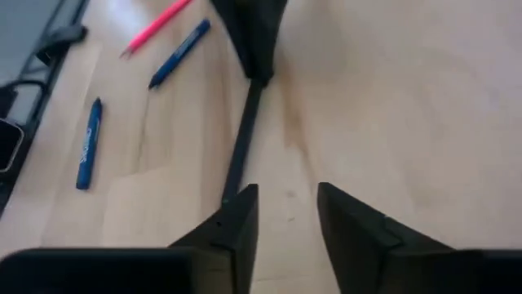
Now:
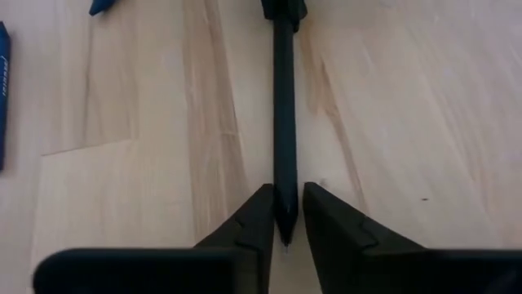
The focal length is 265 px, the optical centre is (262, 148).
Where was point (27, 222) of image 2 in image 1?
[98, 220]
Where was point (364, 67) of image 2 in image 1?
[329, 112]
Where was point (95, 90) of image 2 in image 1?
[146, 136]
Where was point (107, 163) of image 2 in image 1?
[149, 183]
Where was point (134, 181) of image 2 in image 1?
[164, 195]
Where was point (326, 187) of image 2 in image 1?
[293, 199]
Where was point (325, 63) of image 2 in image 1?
[300, 111]
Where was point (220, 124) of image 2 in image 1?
[223, 156]
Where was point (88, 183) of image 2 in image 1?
[136, 196]
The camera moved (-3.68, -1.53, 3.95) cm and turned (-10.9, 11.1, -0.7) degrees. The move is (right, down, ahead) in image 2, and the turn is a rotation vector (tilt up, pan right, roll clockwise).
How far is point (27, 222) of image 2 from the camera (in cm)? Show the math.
Match in image 1: (98, 220)
Lens distortion: small
Corrected for the turn = (98, 220) rotated by (10.9, -11.1, 0.7) degrees = (23, 172)
Parallax in y = 172 - 222 = -50 px
Pixels from centre = 172 - 148 = 24 px
Depth = (focal length · move down - pixels from centre · move ahead) / parallax = (265 · (-1.53) - 24 · 3.95) / (-50) = (-405.45 - 94.8) / (-50) = -500.25 / (-50) = 10.0 cm
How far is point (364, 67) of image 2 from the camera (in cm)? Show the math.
Match in image 1: (329, 112)
Lens distortion: small
Corrected for the turn = (329, 112) rotated by (10.9, -11.1, 0.7) degrees = (279, 61)
Parallax in x = 279 - 364 = -85 px
Pixels from centre = 279 - 262 = 17 px
Depth = (focal length · move right - pixels from centre · move ahead) / parallax = (265 · (-3.68) - 17 · 3.95) / (-85) = (-975.2 - 67.15) / (-85) = -1042.35 / (-85) = 12.3 cm
